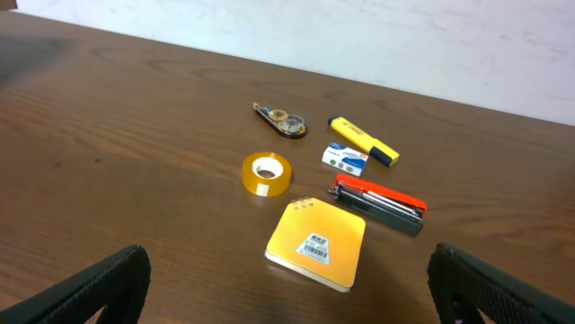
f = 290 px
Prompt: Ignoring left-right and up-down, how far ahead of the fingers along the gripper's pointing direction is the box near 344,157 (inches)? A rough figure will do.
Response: about 10 in

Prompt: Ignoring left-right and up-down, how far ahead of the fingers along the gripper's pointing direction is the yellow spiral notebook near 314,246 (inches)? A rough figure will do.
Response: about 5 in

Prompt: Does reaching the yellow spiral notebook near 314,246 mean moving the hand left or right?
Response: right

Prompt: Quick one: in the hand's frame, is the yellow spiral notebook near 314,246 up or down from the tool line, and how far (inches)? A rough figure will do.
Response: down by 4 in

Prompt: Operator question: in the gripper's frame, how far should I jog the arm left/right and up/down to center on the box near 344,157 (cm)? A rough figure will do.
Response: right by 7 cm / down by 8 cm

